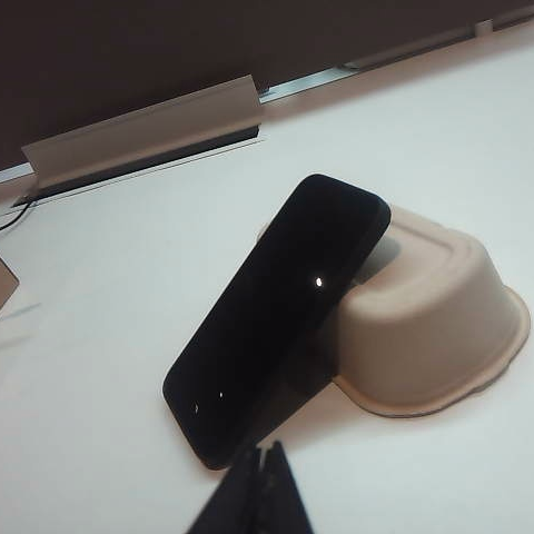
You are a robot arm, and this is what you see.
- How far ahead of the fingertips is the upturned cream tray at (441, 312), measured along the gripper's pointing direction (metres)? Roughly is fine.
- 0.13 metres from the fingertips.
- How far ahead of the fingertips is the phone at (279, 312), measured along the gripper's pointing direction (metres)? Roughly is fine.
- 0.15 metres from the fingertips.
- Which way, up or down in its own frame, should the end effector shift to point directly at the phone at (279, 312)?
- To aim directly at the phone at (279, 312), the end effector must shift, in its own frame, down.
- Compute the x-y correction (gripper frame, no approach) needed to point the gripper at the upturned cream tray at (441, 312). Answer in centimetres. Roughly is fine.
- Move the gripper 7 centimetres to the right and 6 centimetres down.
